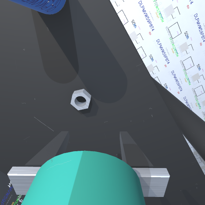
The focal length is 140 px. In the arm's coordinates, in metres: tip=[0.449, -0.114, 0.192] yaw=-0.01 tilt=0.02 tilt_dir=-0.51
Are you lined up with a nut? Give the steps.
Nut: pixel (78, 103)
Going straight down, the gripper lands at: (99, 78)
Offset right in the picture ≈ -0.046 m
Offset up in the picture ≈ -0.054 m
Picture right, in the arm's axes = (cos(yaw), sin(yaw)) = (cos(-0.01), sin(-0.01)) = (1.000, -0.010)
Picture up, in the arm's axes = (-sin(yaw), cos(yaw)) = (0.010, 1.000)
Move = offset right * picture right + offset up * picture up = -0.046 * (1.000, -0.010) + (-0.054) * (0.010, 1.000) = (-0.047, -0.054) m
New position = tip + move = (0.449, -0.114) + (-0.047, -0.054) = (0.402, -0.168) m
Length of the move = sqrt((-0.047)^2 + (-0.054)^2) = 0.072 m
Lined up (within 0.02 m)? 0.072 >= 0.02, so no
